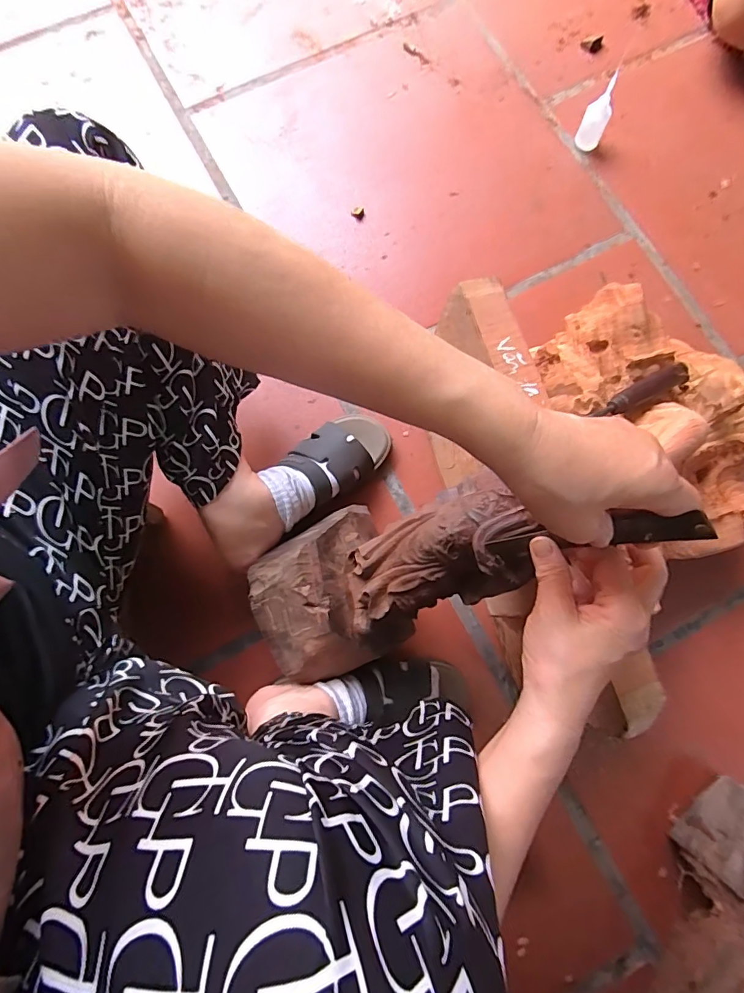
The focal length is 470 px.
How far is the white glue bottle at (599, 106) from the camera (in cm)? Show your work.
Endpoints: (617, 68), (581, 152)
Real size ≈ 13.8 cm
Size in pixels = √((617 - 581)² + (152 - 68)²) = 91 px
Depth = focal length · real size / size in pixels = 470 · 13.8 / 91 = 71.3 cm
